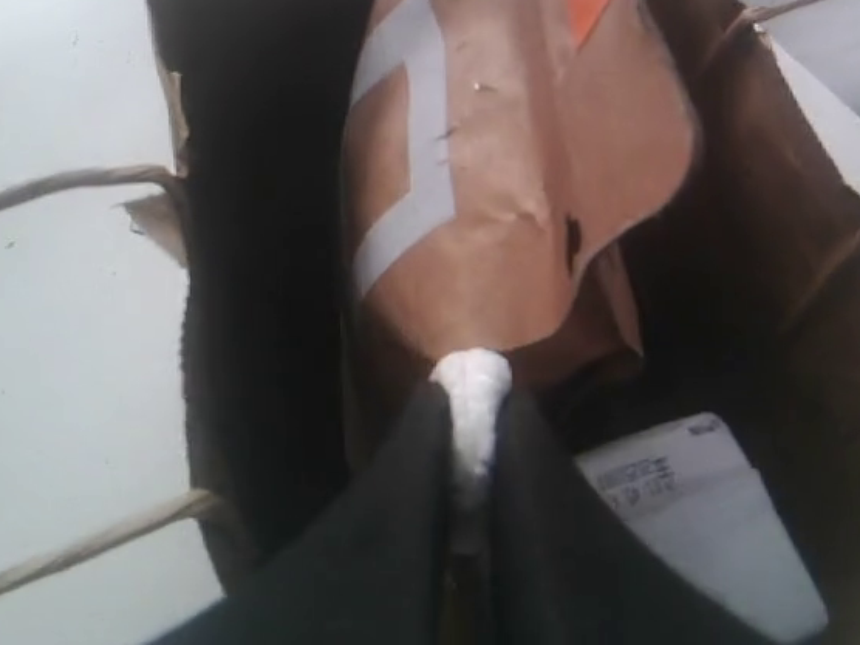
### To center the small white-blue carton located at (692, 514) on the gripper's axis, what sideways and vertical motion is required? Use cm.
4.1 cm to the right, then 2.4 cm down

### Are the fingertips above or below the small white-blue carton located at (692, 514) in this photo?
above

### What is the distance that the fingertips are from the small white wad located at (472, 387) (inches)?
0.5 in

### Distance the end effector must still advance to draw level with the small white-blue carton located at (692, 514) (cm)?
1.2 cm

